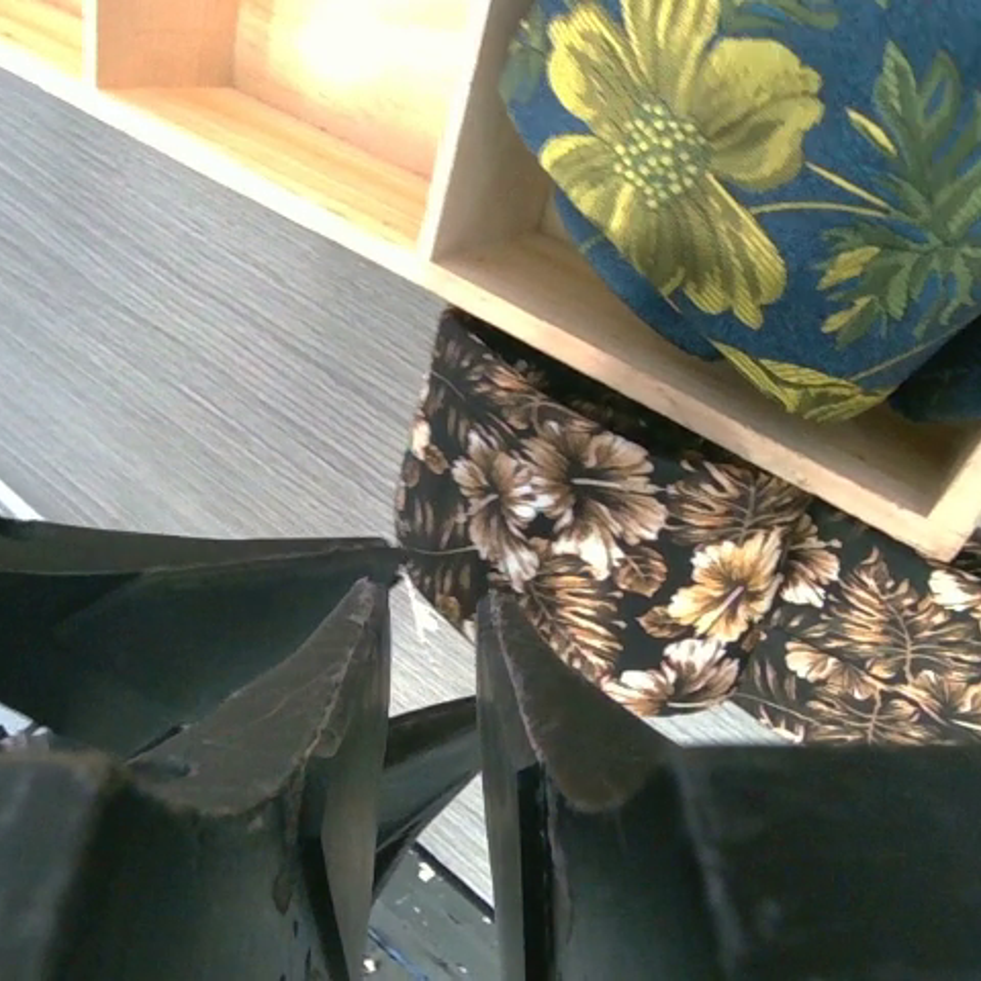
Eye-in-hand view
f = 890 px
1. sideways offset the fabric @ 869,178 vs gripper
Right: 5.7 centimeters
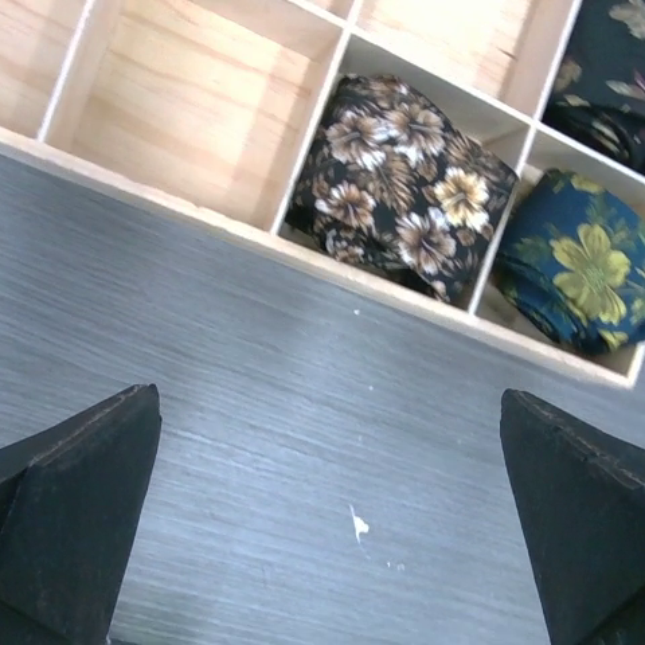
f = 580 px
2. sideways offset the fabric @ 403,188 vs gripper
Right: 3.2 centimeters
